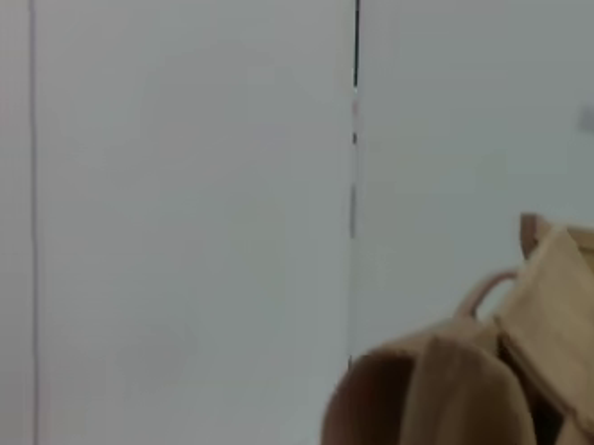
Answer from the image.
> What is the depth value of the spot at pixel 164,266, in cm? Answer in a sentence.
Seen from the camera, the spot at pixel 164,266 lies at a depth of 71.6cm.
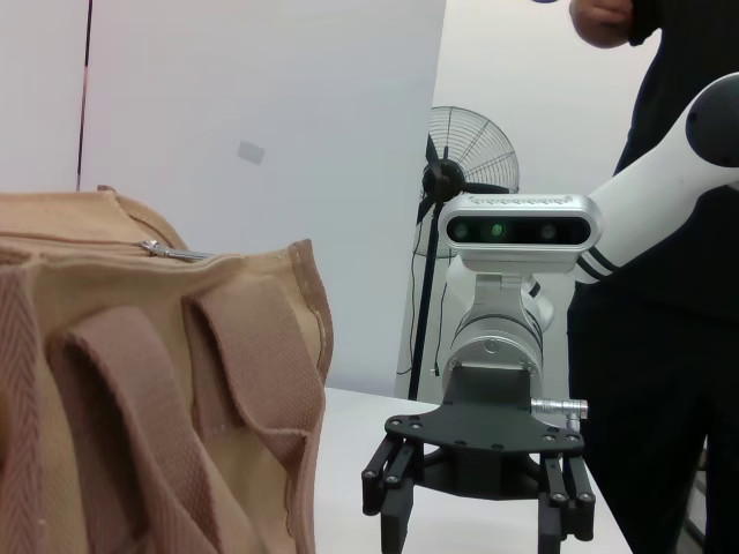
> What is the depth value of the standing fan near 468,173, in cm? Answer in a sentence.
Seen from the camera, the standing fan near 468,173 lies at a depth of 261.6cm.
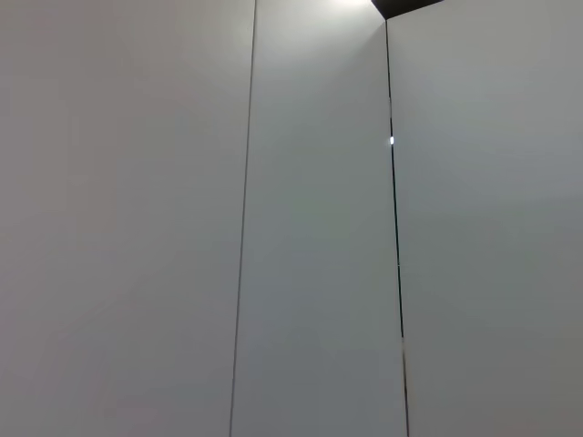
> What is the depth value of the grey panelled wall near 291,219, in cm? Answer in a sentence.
Seen from the camera, the grey panelled wall near 291,219 lies at a depth of 69.5cm.
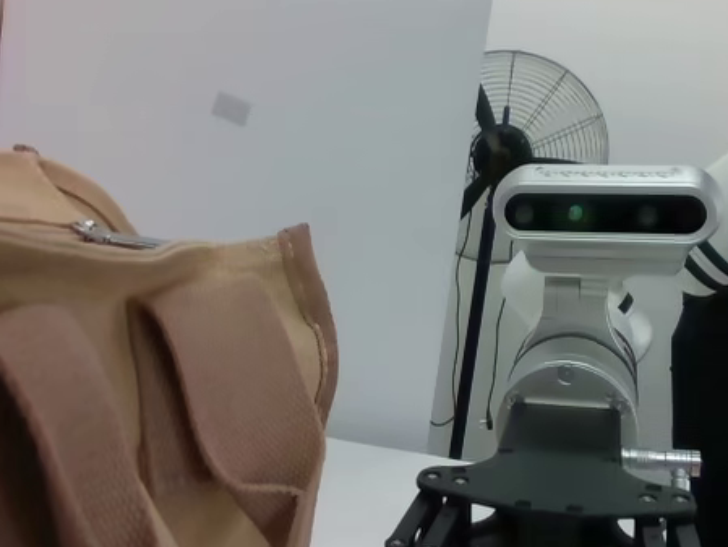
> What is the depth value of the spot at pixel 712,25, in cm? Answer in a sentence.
Seen from the camera, the spot at pixel 712,25 lies at a depth of 248.5cm.
